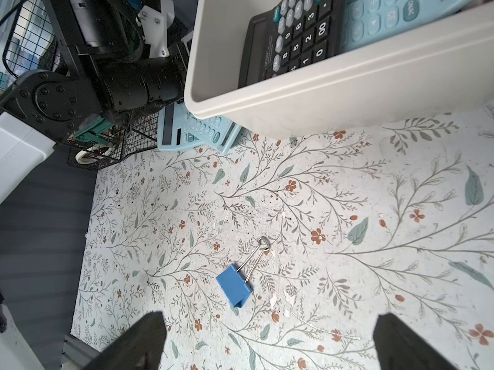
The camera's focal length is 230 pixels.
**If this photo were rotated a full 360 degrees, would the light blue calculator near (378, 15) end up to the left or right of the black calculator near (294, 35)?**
Right

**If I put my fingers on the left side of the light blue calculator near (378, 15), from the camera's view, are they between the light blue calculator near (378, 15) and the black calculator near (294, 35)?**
Yes

